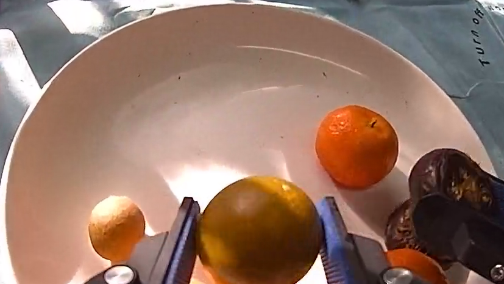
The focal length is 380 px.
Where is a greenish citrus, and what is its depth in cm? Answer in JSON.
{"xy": [257, 236], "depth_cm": 10.3}
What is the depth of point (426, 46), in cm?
30.6
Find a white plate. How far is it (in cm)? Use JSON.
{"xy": [147, 90], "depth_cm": 21.2}
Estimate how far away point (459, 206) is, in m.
0.116
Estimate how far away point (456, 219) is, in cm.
11.6
